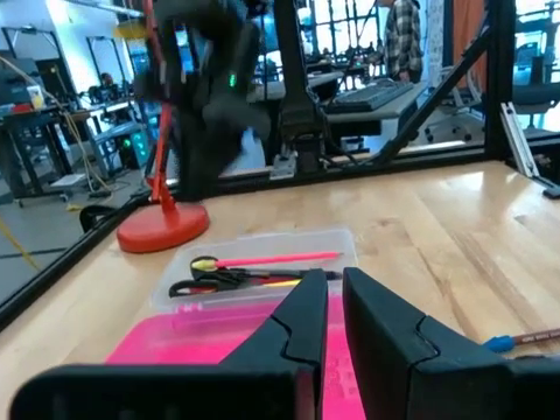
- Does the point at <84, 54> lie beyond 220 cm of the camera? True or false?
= True.
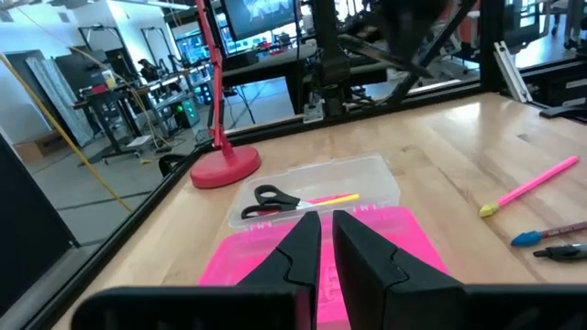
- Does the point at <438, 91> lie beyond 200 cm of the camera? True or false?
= False.
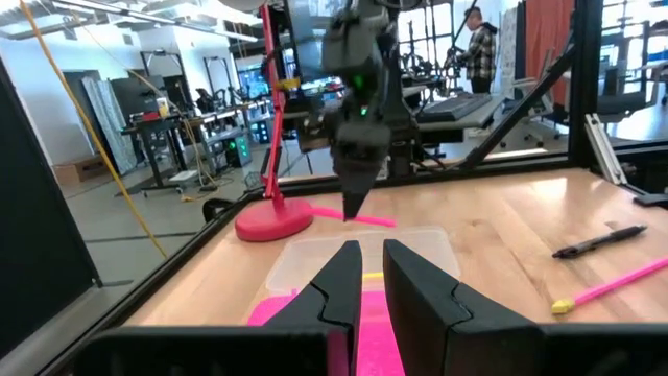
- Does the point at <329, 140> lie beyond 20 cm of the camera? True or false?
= True.
